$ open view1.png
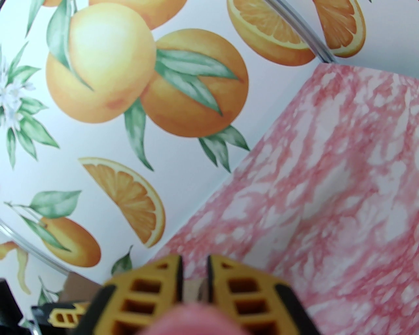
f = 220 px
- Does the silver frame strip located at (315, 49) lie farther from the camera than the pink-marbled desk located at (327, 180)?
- yes
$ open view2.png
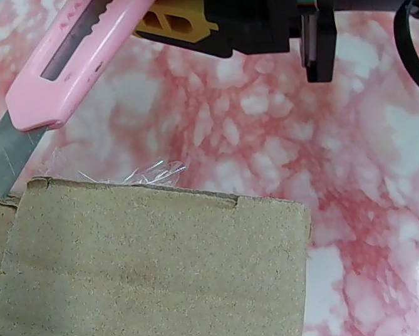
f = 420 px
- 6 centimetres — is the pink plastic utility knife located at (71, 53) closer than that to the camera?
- no
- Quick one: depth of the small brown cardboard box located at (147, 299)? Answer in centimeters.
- 7.9 centimetres
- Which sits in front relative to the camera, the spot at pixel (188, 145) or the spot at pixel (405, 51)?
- the spot at pixel (405, 51)
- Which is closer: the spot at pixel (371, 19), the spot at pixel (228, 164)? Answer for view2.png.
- the spot at pixel (228, 164)
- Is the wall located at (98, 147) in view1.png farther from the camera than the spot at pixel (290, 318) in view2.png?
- yes
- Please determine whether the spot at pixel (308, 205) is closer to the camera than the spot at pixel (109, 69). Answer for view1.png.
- yes
